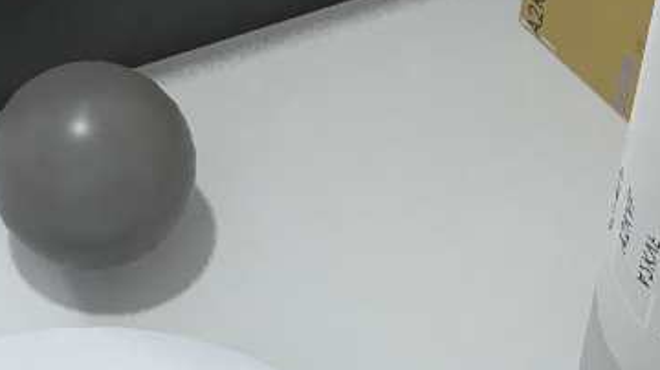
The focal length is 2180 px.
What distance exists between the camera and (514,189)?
2.049ft

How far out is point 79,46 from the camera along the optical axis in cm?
63.2

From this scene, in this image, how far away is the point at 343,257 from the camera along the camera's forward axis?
0.61 m

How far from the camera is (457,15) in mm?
668

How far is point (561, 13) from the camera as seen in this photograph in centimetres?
64.4

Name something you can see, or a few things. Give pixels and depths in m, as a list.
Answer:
- ball [90, 165]: 0.560 m

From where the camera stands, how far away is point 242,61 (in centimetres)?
65.3
